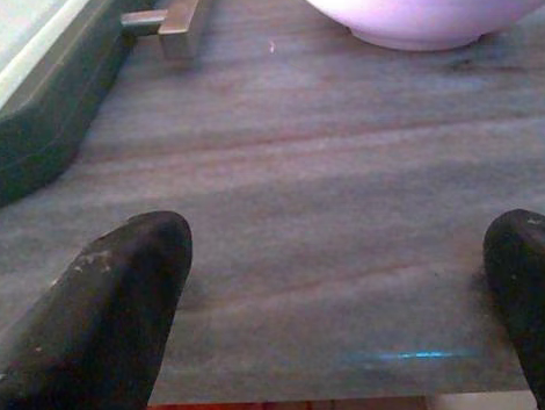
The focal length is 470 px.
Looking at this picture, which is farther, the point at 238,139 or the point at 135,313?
the point at 238,139

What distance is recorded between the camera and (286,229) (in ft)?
0.392

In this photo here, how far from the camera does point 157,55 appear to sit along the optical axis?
0.642 feet

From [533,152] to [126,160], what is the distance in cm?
12.2

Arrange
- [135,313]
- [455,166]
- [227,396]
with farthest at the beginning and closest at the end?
[455,166] > [227,396] > [135,313]

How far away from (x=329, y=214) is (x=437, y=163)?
38 millimetres

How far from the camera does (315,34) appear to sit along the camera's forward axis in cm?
20.0

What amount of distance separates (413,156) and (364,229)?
1.32 inches

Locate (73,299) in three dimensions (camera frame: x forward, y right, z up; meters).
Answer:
(0.068, -0.028, -0.013)

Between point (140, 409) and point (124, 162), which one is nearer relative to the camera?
point (140, 409)

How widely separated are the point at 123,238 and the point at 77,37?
0.356ft

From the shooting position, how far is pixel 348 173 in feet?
0.436

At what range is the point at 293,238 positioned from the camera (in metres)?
0.117

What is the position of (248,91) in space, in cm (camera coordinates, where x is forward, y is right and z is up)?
(17.0, -0.8, 4.1)

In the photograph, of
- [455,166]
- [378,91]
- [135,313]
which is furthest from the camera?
[378,91]

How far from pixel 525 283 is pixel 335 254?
0.044 metres

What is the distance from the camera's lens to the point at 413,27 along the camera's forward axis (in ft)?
0.529

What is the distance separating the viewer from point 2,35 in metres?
0.170

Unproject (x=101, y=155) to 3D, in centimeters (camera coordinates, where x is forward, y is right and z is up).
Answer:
(15.0, -5.3, 1.5)

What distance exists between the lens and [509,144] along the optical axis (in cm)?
13.6

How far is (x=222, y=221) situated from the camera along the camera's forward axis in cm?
12.4

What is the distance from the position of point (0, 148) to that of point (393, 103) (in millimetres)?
117

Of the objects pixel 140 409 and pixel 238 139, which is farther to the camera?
pixel 238 139
